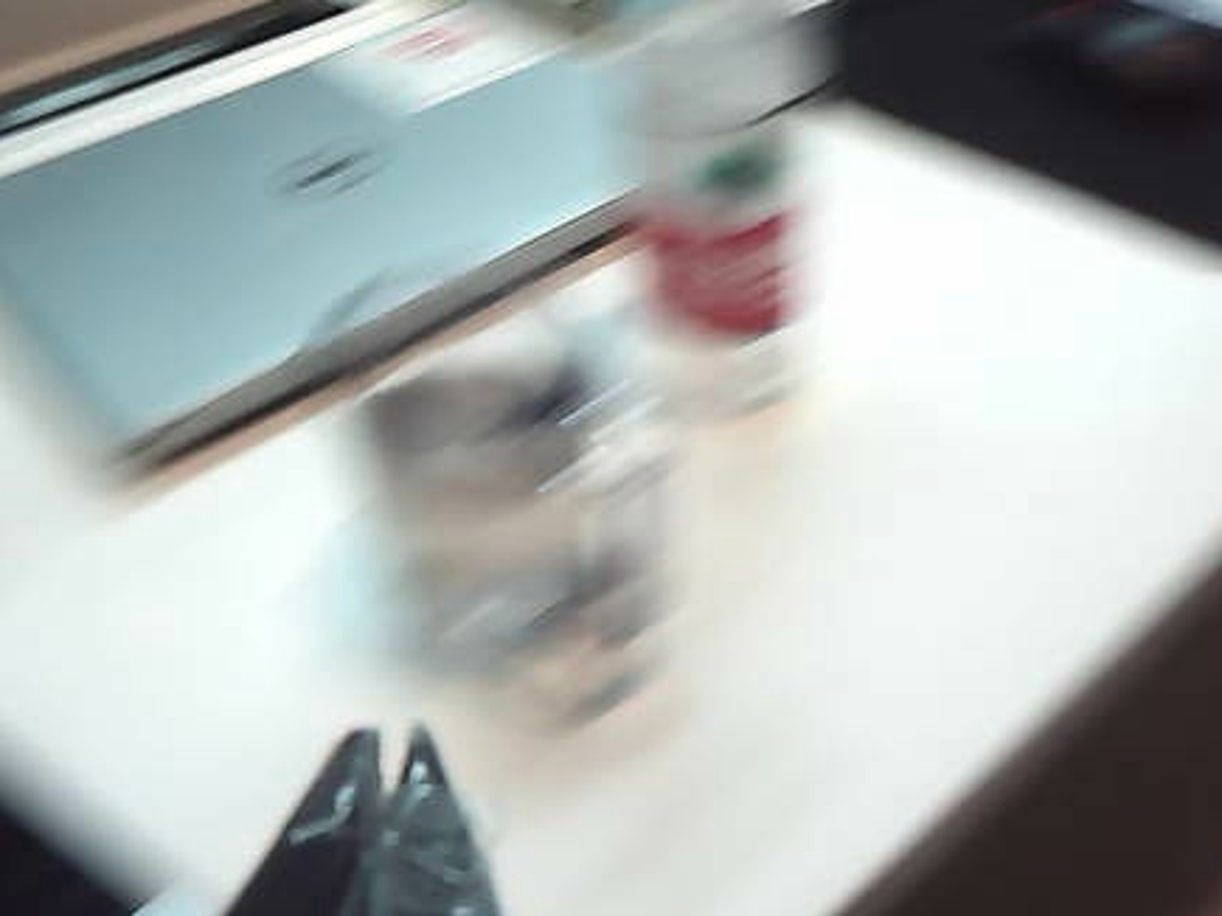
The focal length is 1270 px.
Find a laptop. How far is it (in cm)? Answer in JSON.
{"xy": [198, 254], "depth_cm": 54.5}
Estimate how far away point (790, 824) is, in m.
0.336
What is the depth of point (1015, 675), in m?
0.367
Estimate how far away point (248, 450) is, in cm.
47.2
